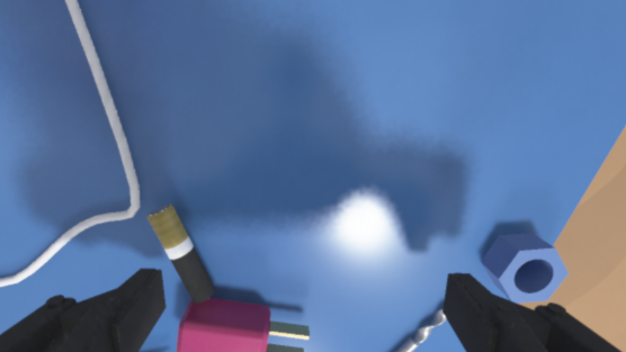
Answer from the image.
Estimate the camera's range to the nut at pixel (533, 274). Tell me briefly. Roughly 146 millimetres.
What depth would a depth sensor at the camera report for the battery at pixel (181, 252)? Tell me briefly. About 128 millimetres from the camera.
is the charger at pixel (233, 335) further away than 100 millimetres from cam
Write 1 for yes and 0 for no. 1
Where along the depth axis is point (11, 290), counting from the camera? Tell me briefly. Close to 139 millimetres.
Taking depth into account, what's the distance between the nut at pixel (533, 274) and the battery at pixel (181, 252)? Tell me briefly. They're about 155 millimetres apart.
